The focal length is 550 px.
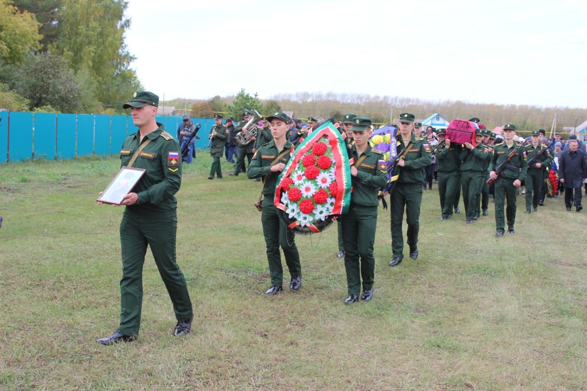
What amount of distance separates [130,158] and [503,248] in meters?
7.08

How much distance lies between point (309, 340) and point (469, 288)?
2899 mm

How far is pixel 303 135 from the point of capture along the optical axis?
14.9 meters

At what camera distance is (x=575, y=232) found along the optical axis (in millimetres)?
11727

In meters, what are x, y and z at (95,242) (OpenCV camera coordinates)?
(-3.11, 0.74, 8.58)

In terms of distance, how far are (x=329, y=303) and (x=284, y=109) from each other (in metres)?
60.9

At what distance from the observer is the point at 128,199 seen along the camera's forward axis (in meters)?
4.37

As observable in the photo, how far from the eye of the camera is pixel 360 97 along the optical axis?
7356 cm

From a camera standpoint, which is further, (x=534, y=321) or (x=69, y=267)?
(x=69, y=267)

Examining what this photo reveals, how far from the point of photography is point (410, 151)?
845 centimetres

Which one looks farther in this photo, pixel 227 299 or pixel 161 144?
pixel 227 299

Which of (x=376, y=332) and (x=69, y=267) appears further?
(x=69, y=267)

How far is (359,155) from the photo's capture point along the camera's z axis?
639cm

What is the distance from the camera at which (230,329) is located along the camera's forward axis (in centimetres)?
526

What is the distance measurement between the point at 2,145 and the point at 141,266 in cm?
1755

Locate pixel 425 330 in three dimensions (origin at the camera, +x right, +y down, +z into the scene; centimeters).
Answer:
(133, 136, 549)

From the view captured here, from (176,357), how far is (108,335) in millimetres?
829

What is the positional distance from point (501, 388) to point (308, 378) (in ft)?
4.94

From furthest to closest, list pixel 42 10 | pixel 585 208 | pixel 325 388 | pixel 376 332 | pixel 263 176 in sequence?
pixel 42 10 → pixel 585 208 → pixel 263 176 → pixel 376 332 → pixel 325 388

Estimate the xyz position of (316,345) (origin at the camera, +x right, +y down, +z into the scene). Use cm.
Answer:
(21, 138, 500)

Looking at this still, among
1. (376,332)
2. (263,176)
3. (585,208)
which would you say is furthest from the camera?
(585,208)

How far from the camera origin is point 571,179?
609 inches

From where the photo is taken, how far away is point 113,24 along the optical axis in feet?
151
